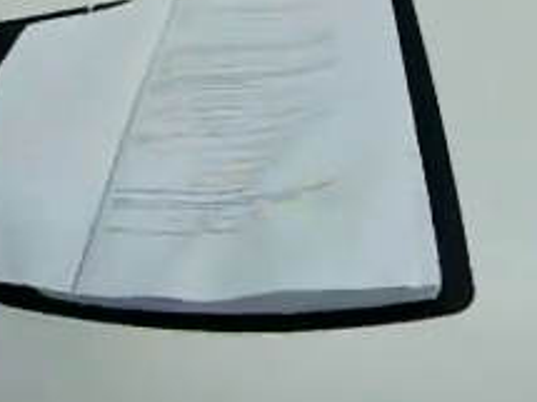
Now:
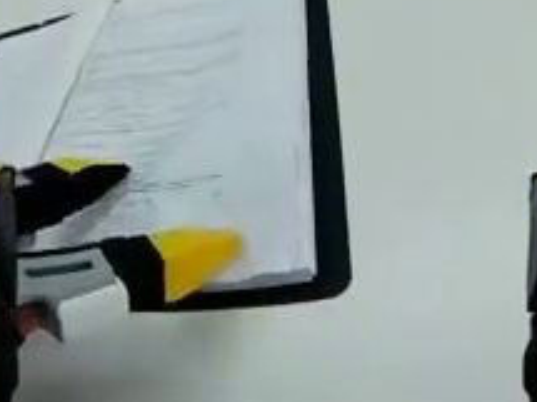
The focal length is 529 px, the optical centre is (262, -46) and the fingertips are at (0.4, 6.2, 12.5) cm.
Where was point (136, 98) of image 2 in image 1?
[222, 100]
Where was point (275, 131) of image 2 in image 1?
[384, 144]
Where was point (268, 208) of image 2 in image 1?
[387, 224]
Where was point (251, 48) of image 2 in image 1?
[344, 55]
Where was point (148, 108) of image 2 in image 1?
[238, 111]
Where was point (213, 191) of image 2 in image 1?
[322, 203]
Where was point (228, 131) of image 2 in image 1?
[331, 141]
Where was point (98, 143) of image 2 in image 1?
[185, 146]
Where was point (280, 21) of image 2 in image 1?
[371, 28]
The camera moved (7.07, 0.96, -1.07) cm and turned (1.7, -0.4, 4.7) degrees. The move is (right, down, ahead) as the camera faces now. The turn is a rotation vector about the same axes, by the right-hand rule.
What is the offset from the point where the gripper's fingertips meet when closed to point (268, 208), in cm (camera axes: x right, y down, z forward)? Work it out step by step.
In image 1: (387, 224)
Lens distortion: too large to triangulate
Depth by eye ≈ 23.1 cm
Right of the camera ≈ 0.3 cm
Down from the camera ≈ 12.1 cm
Offset = (right, down, depth) − fingertips = (0.3, 12.1, 23.1) − (0.4, 6.2, 12.5) = (-0.1, 5.9, 10.6) cm
Between the fingers? no
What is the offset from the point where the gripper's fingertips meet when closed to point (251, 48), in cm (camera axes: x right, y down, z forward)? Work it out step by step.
In image 1: (344, 55)
Lens distortion: small
Corrected for the turn = (344, 55) rotated by (-1.7, 0.4, -4.7) degrees = (357, 64)
Parallax in x = 357 − 251 = 106 px
Pixels from centre = 357 − 262 = 95 px
Depth = (focal length × move right − pixels from centre × move ahead) / parallax = (529 × 7.07 − 95 × (-1.07)) / 106 = (3740.03 − (-101.65)) / 106 = 3841.68 / 106 = 36.2 cm
Right of the camera ≈ -0.8 cm
Down from the camera ≈ 6.6 cm
Offset = (right, down, depth) − fingertips = (-0.8, 6.6, 36.2) − (0.4, 6.2, 12.5) = (-1.2, 0.4, 23.7) cm
Between the fingers? no
